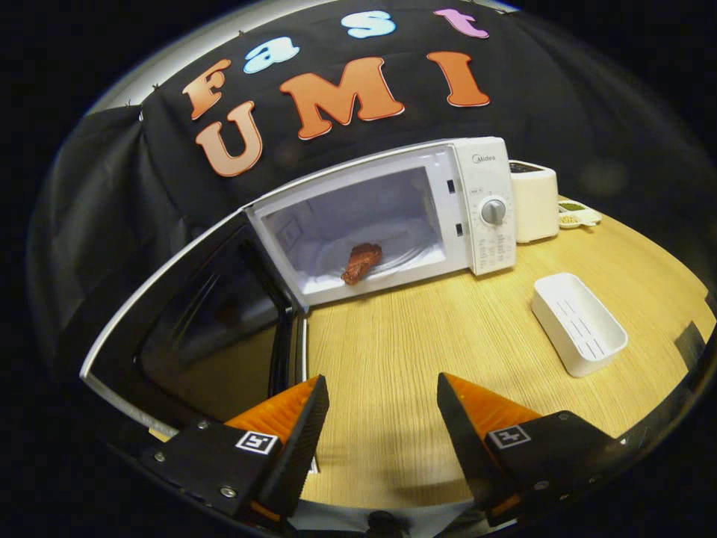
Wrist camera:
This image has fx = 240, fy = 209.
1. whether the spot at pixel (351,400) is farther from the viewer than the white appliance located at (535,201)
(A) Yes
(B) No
(B)
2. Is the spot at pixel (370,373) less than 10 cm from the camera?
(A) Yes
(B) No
(B)
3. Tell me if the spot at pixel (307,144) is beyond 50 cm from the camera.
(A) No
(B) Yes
(B)
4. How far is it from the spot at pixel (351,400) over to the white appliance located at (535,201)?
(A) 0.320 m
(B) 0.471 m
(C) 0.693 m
(B)
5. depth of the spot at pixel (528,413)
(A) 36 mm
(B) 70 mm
(B)
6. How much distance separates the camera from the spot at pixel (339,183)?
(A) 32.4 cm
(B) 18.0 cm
(A)
